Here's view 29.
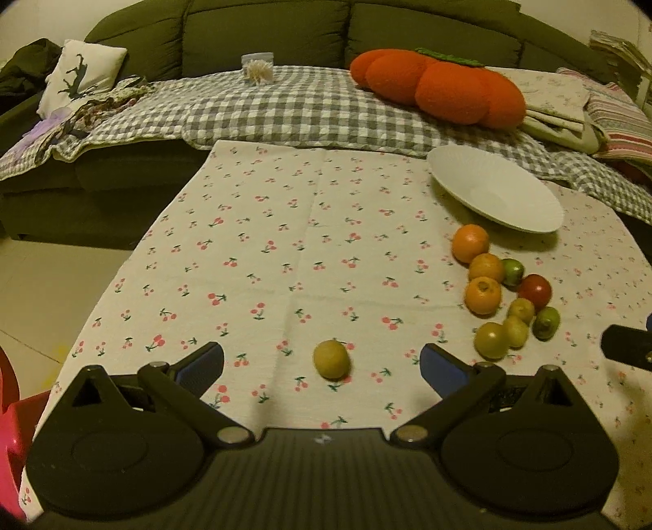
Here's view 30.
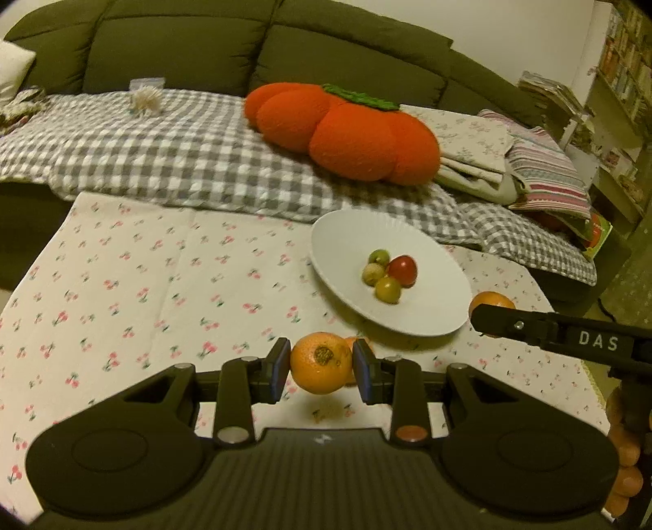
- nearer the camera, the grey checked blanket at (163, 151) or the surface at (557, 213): The grey checked blanket at (163, 151).
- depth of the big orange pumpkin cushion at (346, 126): 38 cm.
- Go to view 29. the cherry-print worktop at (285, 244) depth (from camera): 30 cm.
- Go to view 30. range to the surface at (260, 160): 41 cm.
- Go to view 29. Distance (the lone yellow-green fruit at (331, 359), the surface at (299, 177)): 27 cm.
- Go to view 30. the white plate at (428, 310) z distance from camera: 34 cm.
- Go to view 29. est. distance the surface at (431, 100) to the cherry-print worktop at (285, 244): 34 cm.
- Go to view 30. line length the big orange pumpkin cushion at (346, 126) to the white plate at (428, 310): 27 cm.
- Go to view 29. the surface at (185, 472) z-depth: 4 cm.
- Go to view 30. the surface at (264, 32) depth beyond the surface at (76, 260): 42 cm.
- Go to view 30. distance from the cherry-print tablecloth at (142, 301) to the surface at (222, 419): 24 cm.
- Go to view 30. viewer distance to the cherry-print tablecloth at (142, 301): 25 cm.
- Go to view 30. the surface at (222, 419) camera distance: 7 cm.
